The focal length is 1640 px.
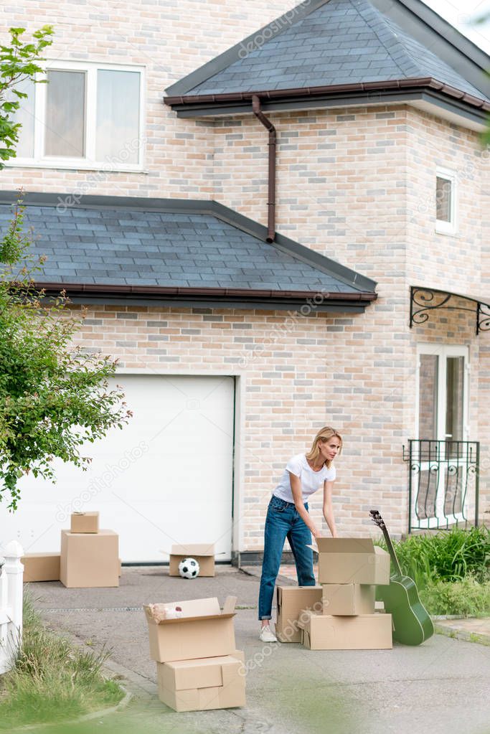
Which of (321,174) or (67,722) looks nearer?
(67,722)

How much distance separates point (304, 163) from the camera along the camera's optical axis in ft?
68.2

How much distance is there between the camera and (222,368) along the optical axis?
779 inches

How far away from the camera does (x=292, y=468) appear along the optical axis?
41.7ft

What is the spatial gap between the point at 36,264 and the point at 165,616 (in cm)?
929

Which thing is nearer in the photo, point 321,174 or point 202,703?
point 202,703

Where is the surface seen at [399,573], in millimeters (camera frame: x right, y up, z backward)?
(1207, -1617, -12833)

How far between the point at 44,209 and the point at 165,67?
8.90 feet

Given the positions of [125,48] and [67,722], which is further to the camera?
[125,48]

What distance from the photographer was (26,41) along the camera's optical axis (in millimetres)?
21330

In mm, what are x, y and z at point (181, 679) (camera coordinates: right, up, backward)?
(-364, -1804, -9455)

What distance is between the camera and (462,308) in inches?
765

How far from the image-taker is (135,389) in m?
19.6

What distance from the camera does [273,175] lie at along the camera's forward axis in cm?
2092

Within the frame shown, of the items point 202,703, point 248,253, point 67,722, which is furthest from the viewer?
point 248,253

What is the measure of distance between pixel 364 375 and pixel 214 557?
2.88m

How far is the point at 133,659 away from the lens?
1186 centimetres

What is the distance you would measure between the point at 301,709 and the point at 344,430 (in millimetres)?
18445

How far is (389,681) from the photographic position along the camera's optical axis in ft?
35.5

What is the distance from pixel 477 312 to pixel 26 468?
1175 centimetres

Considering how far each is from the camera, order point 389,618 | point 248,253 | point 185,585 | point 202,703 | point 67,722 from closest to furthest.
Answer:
1. point 67,722
2. point 202,703
3. point 389,618
4. point 185,585
5. point 248,253

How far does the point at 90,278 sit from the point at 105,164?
12.1 ft

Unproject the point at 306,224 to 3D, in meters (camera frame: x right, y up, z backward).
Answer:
(0.78, 1.81, -20.75)
